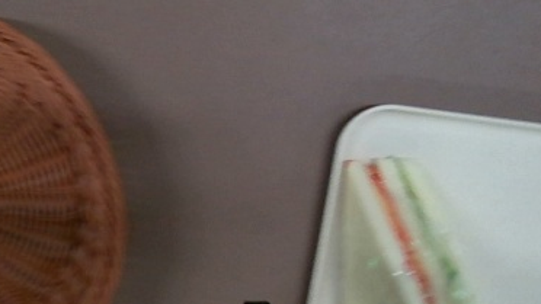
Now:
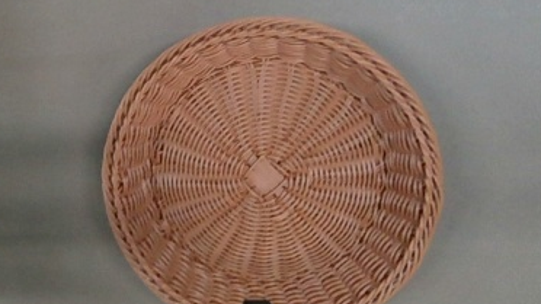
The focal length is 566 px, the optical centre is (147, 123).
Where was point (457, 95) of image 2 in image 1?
[179, 142]
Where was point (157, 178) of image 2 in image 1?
out of view
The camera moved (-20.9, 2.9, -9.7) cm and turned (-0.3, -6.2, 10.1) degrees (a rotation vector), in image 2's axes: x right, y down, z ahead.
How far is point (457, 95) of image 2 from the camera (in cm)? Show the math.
In image 1: (179, 142)
Lens distortion: small
Without the rotation = (179, 142) rotated by (0.3, 6.2, -10.1) degrees = (243, 128)
Shift in x = 243 - 457 = -214 px
Pixels from centre = 243 - 147 = 96 px
Depth = (focal length * move right - pixels from centre * move ahead) / shift = (566 * (-20.9) - 96 * (-9.7)) / (-214) = (-11829.4 - (-931.2)) / (-214) = -10898.2 / (-214) = 50.9 cm
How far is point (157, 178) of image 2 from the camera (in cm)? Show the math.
In image 1: out of view, so can't triangulate
Depth by eye: about 55.8 cm
